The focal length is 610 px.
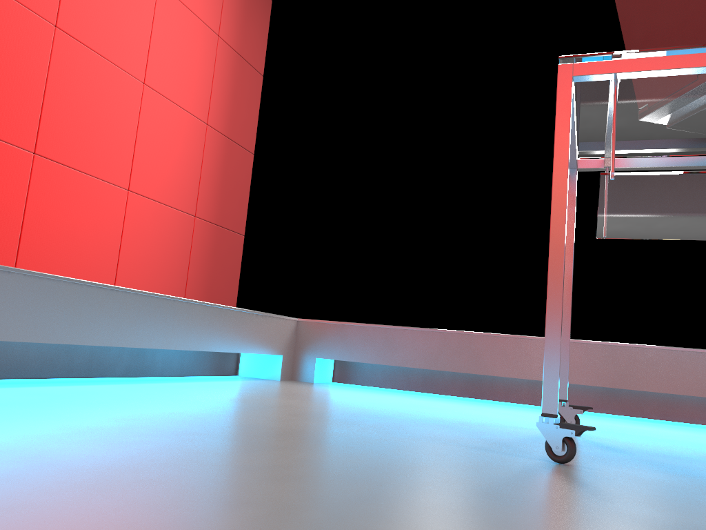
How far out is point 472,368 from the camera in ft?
7.36

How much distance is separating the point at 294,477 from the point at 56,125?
2101 mm

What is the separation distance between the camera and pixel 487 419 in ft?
5.28

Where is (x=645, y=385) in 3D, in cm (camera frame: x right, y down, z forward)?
(97, 40, 203)

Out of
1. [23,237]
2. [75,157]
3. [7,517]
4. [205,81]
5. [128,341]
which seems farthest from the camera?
[205,81]

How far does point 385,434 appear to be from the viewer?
1127 millimetres

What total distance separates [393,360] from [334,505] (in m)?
1.78

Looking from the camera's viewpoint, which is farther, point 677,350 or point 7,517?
point 677,350

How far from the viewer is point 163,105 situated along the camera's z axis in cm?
291

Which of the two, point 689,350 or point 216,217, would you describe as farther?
point 216,217

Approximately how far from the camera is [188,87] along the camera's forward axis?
3.08 metres

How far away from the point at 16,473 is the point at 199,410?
638 millimetres

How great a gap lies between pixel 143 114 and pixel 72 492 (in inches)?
98.5

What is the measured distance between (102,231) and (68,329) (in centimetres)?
126

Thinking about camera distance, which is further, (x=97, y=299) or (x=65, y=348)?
(x=65, y=348)

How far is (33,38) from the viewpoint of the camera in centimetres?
222

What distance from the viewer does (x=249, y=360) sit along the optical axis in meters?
2.46

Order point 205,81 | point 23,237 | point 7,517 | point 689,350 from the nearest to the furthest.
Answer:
point 7,517 < point 689,350 < point 23,237 < point 205,81

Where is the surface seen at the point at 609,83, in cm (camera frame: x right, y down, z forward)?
(48, -34, 115)

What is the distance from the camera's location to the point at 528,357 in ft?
7.16

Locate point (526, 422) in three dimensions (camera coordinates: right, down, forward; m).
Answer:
(0.46, 0.42, 1.61)

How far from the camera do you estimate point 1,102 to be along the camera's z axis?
6.93ft

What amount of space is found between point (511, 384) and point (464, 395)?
7.6 inches
